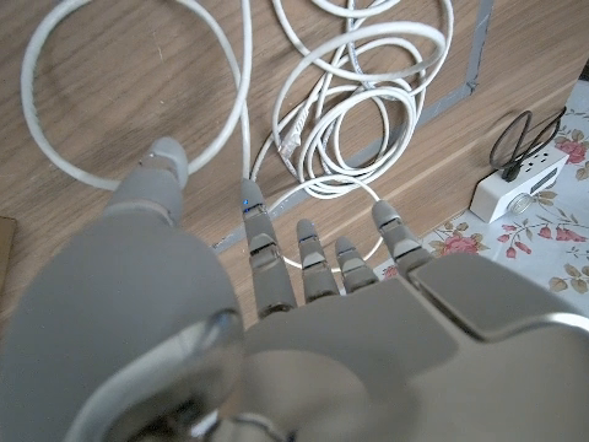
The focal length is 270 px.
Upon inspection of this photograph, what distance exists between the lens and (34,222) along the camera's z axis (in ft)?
0.71

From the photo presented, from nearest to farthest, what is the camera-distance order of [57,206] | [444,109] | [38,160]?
1. [38,160]
2. [57,206]
3. [444,109]

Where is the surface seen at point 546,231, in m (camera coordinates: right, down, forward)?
(0.428, 0.017, 0.484)

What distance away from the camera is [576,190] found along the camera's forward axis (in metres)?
0.51

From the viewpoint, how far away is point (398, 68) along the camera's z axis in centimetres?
28.1

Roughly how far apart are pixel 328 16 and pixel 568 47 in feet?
1.23

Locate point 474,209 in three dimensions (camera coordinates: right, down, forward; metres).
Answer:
(0.341, -0.020, 0.536)

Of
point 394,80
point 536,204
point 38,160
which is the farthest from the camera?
point 536,204

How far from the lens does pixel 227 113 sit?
23.4 cm

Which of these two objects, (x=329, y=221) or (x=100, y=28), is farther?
(x=329, y=221)

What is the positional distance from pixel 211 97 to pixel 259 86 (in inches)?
1.63

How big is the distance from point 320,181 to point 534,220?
437 mm

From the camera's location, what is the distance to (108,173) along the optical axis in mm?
220

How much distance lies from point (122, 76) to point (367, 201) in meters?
0.32

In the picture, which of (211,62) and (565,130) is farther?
(565,130)

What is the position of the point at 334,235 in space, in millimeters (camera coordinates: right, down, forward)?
(59, 20, 410)

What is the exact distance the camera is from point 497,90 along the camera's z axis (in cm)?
37.4

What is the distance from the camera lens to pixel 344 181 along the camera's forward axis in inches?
13.25

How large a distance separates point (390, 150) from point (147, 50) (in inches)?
10.28

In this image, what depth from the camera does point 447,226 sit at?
0.55 m

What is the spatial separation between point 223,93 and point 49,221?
0.581 feet

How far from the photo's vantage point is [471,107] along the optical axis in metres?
0.37

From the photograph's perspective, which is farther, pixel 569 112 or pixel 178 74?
pixel 569 112
